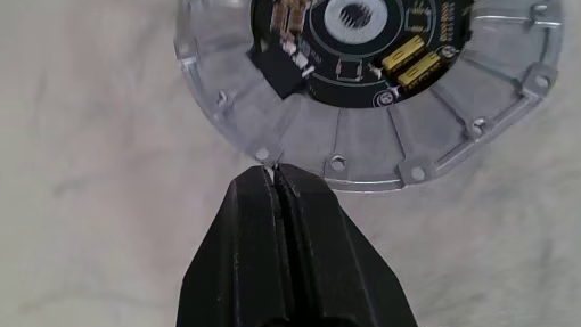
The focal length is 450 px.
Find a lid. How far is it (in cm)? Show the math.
Position in the image: (373, 24)
Edges: (177, 50), (560, 15)
Size in the image = √((560 − 177)² + (50 − 15)²) = 385 px
Real size ≈ 9.8 cm
Distance from the camera = focal length × real size ÷ size in the image = 450 × 9.8 ÷ 385 = 11.5 cm
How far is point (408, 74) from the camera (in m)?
0.121
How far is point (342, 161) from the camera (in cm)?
11.2
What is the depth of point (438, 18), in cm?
12.3
